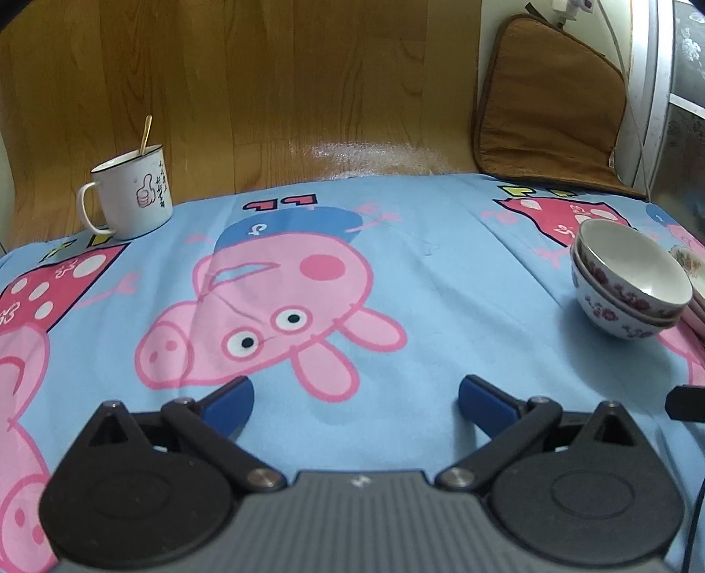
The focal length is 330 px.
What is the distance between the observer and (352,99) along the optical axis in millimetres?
390

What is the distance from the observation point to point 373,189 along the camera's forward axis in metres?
0.36

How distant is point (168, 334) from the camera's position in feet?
0.58

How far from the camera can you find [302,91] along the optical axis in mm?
368

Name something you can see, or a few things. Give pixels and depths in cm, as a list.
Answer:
- spoon (145, 136): 30.0 cm
- brown cushion (551, 102): 41.1 cm
- wooden floor (265, 88): 35.2 cm
- cloth (441, 273): 22.5 cm

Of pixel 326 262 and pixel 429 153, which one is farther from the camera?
pixel 429 153

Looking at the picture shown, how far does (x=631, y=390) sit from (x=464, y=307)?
12.3 centimetres

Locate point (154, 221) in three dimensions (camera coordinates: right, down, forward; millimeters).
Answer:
(-225, -87, 299)

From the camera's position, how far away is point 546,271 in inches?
9.06

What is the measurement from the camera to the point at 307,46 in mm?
325

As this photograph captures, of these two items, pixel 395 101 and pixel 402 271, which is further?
pixel 395 101

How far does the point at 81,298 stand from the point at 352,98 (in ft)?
1.32

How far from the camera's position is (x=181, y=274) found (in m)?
0.23

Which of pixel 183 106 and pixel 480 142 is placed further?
pixel 480 142

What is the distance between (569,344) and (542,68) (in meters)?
0.48

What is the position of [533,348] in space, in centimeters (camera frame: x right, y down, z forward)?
(10.0, 2.7, 17.1)

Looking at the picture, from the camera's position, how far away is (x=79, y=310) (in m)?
0.19

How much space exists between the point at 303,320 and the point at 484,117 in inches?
17.45
